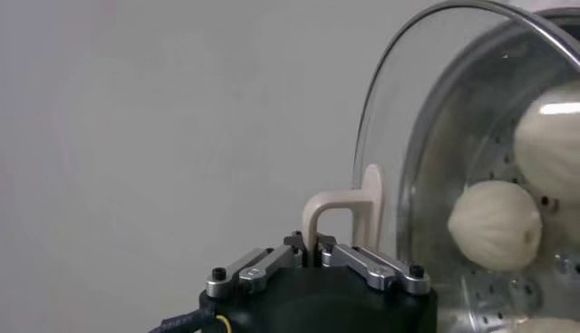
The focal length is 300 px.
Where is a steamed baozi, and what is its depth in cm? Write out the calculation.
Location: (496, 224)
Opposite edges: (479, 264), (515, 184)
Apparent size = √((515 − 479)² + (264 − 184)²) = 88 px
Physical size ≈ 7.4 cm
Distance from the camera = focal length × physical size / apparent size = 300 × 7.4 / 88 = 25.2 cm
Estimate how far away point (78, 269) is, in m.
0.572
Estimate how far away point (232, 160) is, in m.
0.537
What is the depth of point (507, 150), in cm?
28.1
